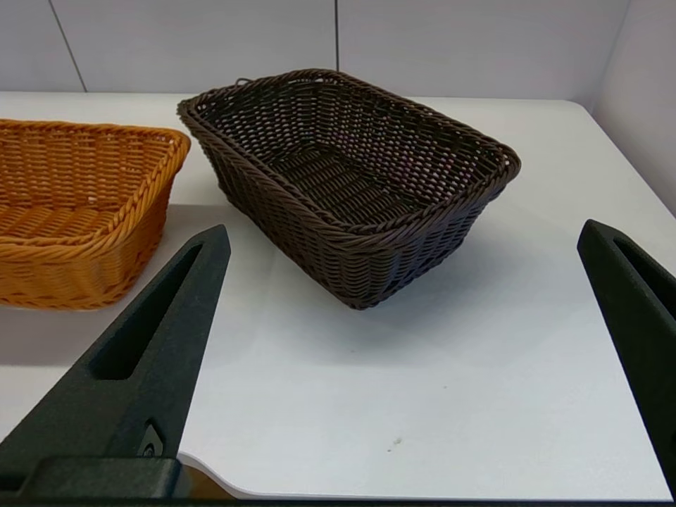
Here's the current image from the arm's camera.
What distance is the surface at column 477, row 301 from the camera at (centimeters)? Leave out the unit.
39.7
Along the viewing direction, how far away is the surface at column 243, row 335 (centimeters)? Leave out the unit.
37.6
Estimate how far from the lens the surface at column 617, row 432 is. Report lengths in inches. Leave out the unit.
11.7
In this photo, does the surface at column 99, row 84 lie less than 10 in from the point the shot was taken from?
no
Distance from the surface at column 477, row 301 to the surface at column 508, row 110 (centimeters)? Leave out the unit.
47.4
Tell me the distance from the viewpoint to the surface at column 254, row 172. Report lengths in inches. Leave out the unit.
15.0
